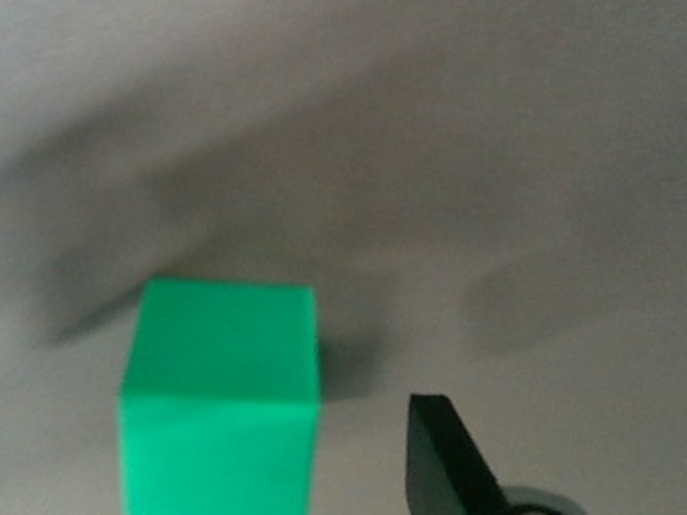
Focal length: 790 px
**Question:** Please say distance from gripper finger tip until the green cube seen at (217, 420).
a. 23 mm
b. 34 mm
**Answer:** b

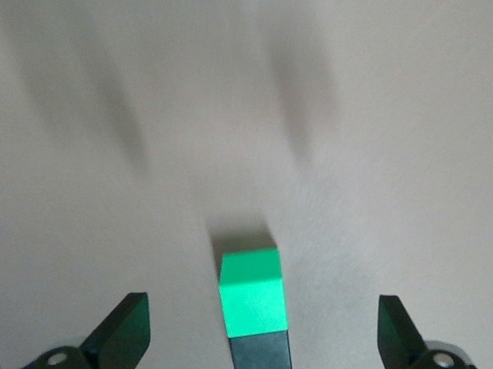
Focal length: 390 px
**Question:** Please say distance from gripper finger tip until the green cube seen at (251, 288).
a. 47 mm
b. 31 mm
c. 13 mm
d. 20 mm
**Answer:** b

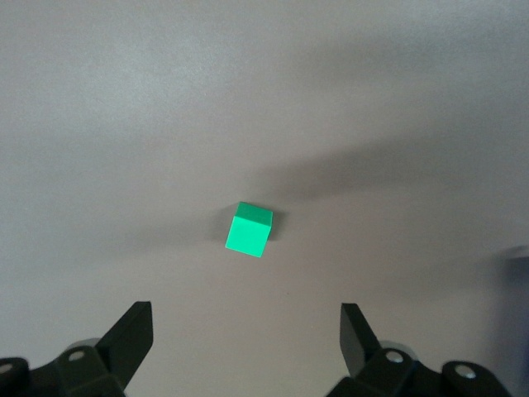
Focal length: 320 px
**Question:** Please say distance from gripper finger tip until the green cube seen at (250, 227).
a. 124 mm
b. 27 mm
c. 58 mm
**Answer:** a

